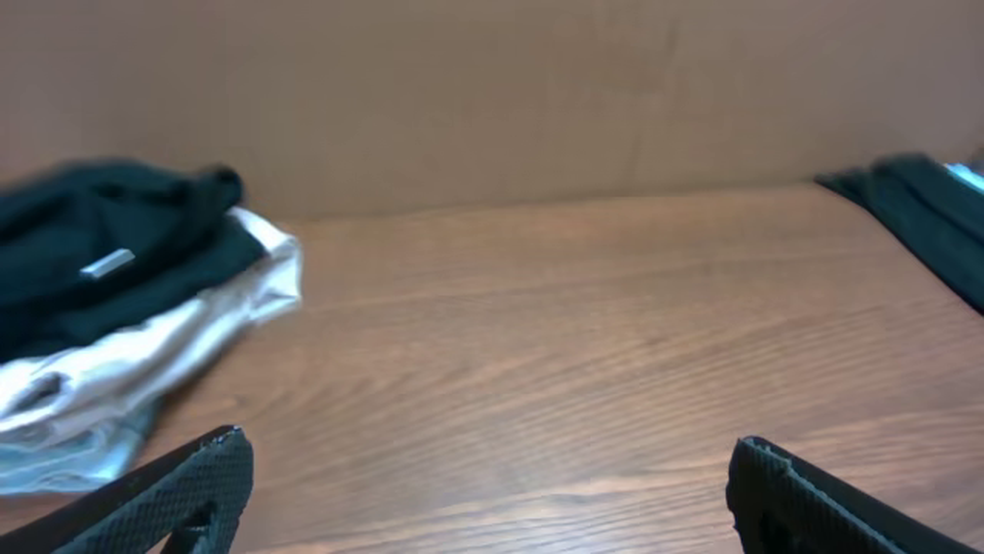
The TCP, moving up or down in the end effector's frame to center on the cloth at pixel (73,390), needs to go 99 millimetres down.
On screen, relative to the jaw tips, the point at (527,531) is lower.
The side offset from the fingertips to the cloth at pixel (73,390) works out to 227 millimetres left.
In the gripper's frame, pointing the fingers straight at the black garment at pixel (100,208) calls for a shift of 283 millimetres left and 39 millimetres down.
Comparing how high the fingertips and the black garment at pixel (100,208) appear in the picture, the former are lower.
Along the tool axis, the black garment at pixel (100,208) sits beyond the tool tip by 271 millimetres.
